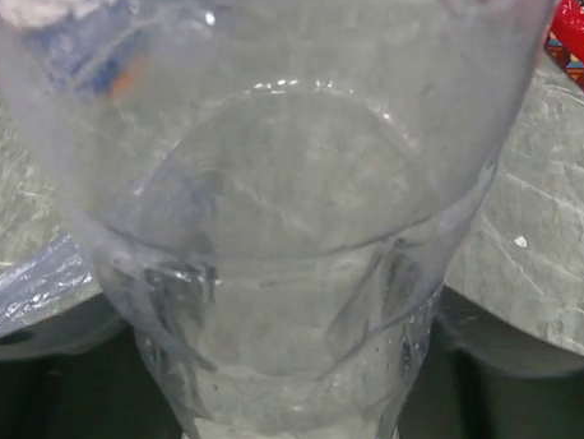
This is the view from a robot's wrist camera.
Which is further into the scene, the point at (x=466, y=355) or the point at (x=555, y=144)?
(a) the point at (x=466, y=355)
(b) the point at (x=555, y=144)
(b) the point at (x=555, y=144)

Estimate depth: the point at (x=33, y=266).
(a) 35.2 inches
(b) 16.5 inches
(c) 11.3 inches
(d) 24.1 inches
(b) 16.5 inches

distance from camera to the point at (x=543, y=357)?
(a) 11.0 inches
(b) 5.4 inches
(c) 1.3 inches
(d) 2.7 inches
(d) 2.7 inches

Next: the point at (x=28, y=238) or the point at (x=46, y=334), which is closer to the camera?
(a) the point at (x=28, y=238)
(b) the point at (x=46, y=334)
(b) the point at (x=46, y=334)

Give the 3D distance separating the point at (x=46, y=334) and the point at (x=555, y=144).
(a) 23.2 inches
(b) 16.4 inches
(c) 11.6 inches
(b) 16.4 inches

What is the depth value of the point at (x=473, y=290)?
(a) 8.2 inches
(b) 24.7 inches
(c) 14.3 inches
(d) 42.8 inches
(c) 14.3 inches

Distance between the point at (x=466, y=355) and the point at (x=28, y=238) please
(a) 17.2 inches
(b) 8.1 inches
(a) 17.2 inches

